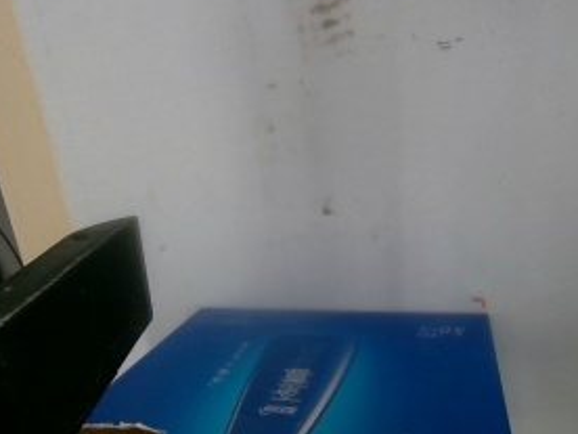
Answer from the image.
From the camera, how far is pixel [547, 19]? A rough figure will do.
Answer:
The distance from the camera to pixel [547, 19] is 28 cm.
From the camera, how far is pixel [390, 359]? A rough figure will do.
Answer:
The distance from the camera to pixel [390, 359] is 29 cm.
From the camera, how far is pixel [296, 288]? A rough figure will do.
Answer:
The distance from the camera to pixel [296, 288] is 38 cm.
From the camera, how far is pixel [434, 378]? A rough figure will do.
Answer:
The distance from the camera to pixel [434, 378] is 27 cm.
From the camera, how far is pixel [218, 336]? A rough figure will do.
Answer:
The distance from the camera to pixel [218, 336] is 36 cm.
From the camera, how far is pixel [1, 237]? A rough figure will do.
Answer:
The distance from the camera to pixel [1, 237] is 140 cm.
